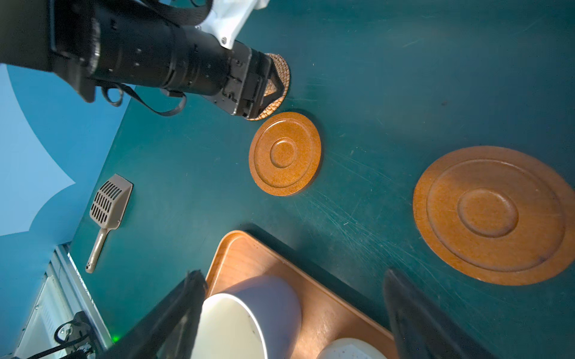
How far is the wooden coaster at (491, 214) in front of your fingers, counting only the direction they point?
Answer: Approx. 7.7cm.
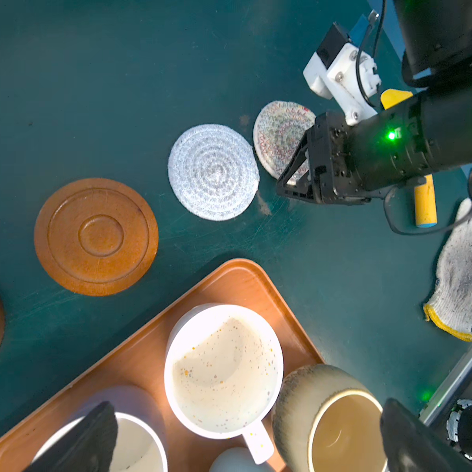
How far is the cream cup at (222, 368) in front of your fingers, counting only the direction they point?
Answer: Approx. 13.9cm.
